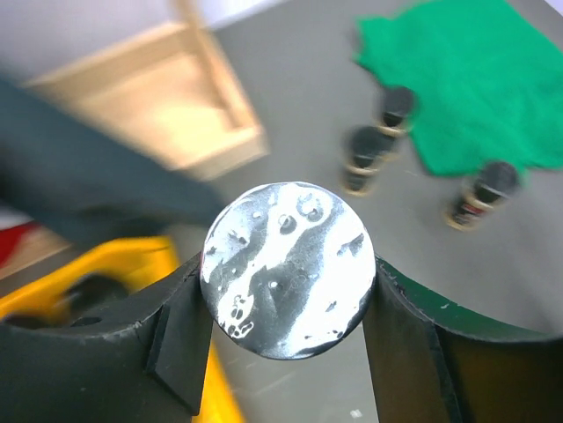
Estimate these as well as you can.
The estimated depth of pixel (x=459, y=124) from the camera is 17.6 in.
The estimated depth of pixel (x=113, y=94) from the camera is 20.9 in.
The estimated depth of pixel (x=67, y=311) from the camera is 12.1 in.
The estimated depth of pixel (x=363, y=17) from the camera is 21.8 in.
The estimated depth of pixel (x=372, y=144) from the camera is 13.9 in.
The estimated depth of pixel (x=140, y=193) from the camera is 11.2 in.
